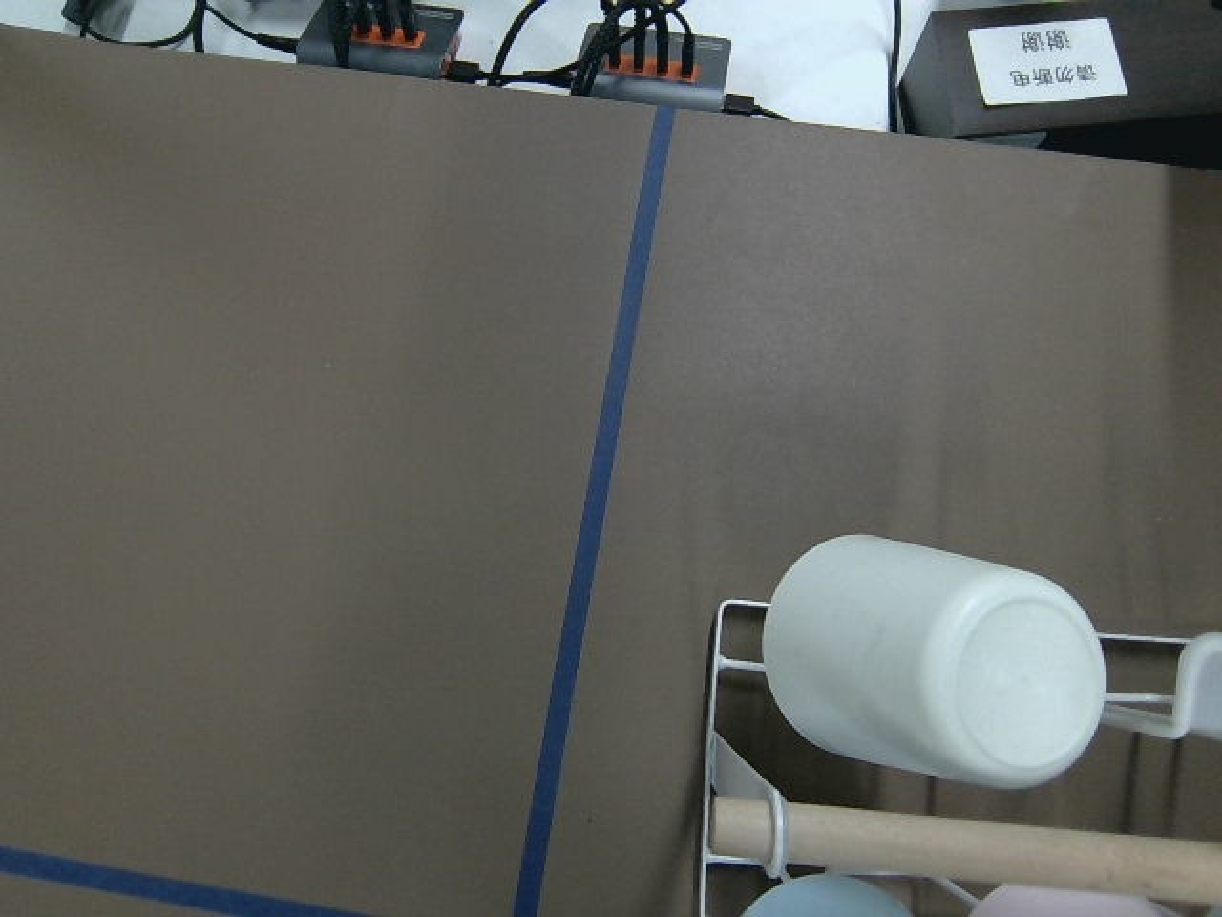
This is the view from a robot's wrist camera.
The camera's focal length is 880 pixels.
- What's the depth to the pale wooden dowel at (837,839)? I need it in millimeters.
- It's about 209 millimeters away.
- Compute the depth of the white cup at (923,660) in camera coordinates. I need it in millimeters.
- It's roughly 233 millimeters from the lens.
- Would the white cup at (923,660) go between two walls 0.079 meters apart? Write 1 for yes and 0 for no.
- 1
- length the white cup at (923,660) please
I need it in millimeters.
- 97 millimeters.
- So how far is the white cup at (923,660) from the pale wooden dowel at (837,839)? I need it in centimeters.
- roughly 5.2 centimeters
